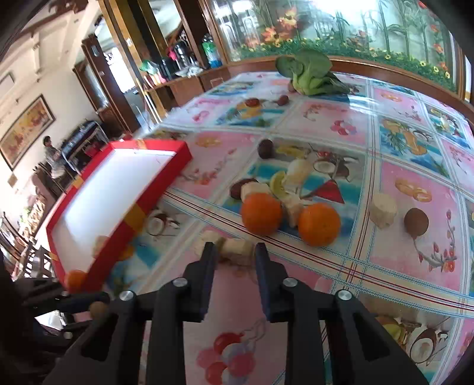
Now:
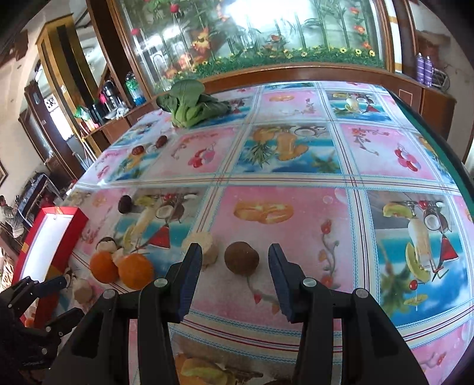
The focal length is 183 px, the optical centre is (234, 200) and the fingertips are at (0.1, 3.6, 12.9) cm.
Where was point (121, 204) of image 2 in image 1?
[262, 147]
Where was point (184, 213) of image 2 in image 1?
[350, 173]
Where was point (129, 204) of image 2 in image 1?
[271, 149]
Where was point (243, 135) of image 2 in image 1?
[374, 120]
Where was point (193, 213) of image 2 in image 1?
[360, 176]
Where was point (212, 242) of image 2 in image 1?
[396, 204]
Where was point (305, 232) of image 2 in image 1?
[440, 215]
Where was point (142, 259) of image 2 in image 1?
[331, 209]
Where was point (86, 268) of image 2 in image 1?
[201, 213]
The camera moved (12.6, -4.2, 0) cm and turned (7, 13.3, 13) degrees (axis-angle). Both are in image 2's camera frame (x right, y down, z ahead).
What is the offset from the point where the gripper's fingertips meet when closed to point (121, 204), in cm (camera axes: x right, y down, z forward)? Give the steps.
Same point in image 1: (262, 147)
Lens distortion: too large to triangulate
Depth ≈ 21.2 cm
Right of the camera ≈ -15.3 cm
Down from the camera ≈ 0.5 cm
From the fingertips = (right, down, depth) − fingertips = (-15.3, 0.5, 21.2) − (0.1, 3.6, 12.9) = (-15.4, -3.1, 8.3) cm
Between the fingers? no
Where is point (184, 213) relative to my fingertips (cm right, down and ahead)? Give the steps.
Same point in image 1: (350, 173)
Lens distortion: too large to triangulate
Depth ≈ 18.8 cm
Right of the camera ≈ -5.3 cm
Down from the camera ≈ 1.3 cm
From the fingertips = (right, down, depth) − fingertips = (-5.3, 1.3, 18.8) − (0.1, 3.6, 12.9) = (-5.4, -2.3, 5.9) cm
Between the fingers? no
